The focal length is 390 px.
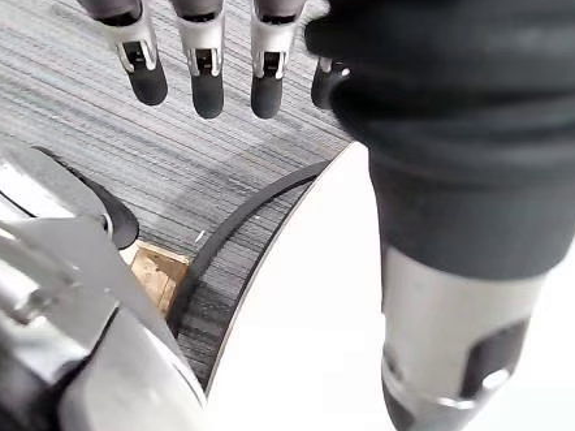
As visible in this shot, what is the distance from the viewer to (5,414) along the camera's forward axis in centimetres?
7.6

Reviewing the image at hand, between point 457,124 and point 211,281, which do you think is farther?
point 211,281

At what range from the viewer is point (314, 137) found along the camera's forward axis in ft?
2.003

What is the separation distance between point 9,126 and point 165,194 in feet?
0.722

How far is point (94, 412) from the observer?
9.0cm

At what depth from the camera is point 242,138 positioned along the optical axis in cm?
57.4

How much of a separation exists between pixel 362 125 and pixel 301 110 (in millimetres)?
567

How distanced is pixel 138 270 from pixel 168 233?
0.062 metres

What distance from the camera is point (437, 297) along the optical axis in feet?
0.239

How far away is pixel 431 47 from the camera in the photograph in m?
0.049

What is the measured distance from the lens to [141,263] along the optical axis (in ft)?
1.679

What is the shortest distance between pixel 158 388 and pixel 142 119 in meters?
0.482

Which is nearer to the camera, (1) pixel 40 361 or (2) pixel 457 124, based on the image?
(2) pixel 457 124

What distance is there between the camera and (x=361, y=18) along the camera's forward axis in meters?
0.053

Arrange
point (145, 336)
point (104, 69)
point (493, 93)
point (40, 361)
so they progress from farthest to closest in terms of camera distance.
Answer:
1. point (104, 69)
2. point (145, 336)
3. point (40, 361)
4. point (493, 93)

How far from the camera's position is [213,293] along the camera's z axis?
0.535m

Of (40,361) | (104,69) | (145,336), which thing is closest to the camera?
(40,361)

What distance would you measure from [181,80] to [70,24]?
6.57 inches

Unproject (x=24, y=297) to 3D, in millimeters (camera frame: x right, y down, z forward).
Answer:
(-74, 23, 104)

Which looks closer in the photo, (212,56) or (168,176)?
(212,56)

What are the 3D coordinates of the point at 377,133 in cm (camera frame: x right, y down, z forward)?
(1.3, -1.2, 6.0)

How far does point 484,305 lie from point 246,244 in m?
0.494

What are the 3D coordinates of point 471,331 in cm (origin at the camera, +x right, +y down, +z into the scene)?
(3.3, 2.1, 7.5)
